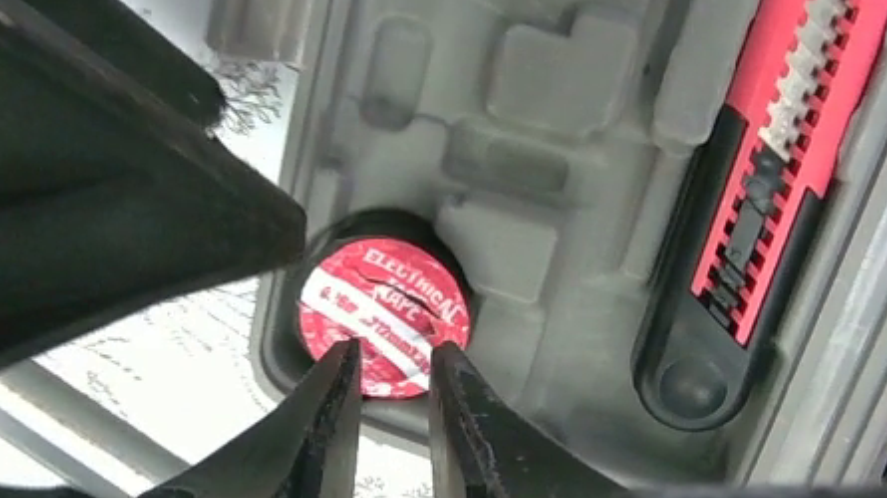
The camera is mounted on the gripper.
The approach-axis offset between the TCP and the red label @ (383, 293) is 3.0cm.
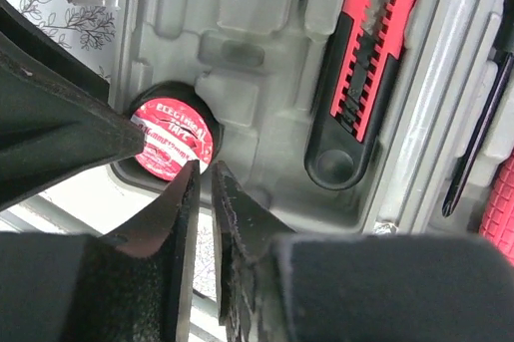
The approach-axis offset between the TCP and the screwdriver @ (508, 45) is 2.3cm.
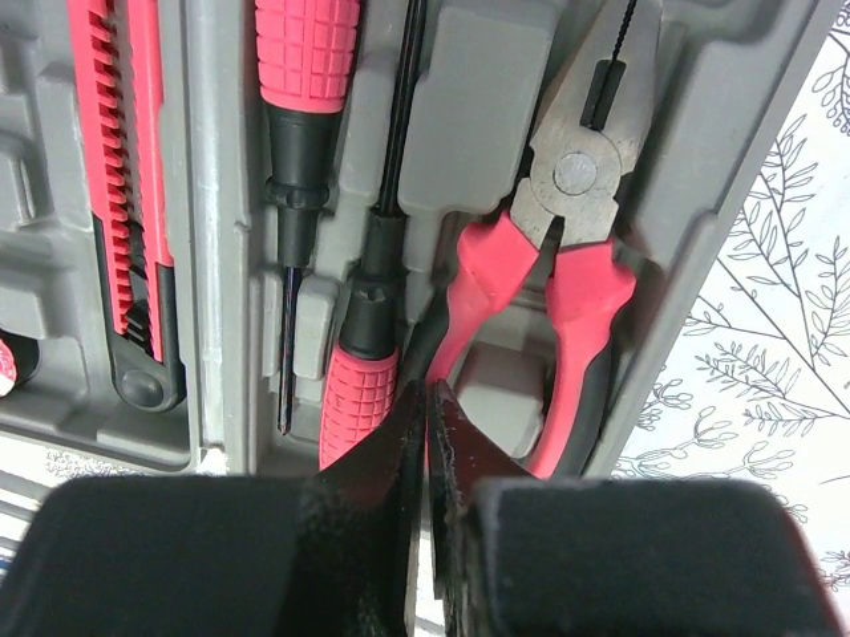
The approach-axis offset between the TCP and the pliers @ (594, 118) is 2.7cm.
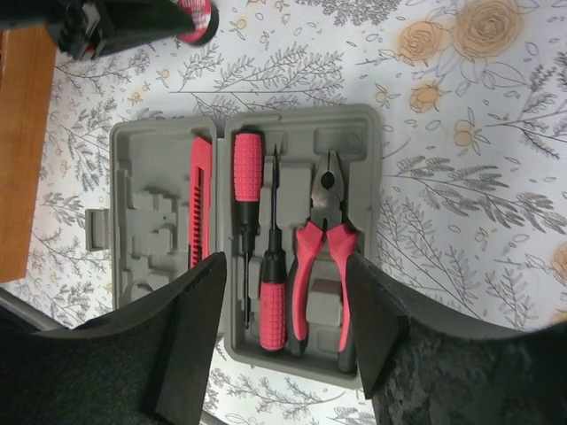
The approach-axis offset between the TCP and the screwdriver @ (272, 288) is 4.8cm.
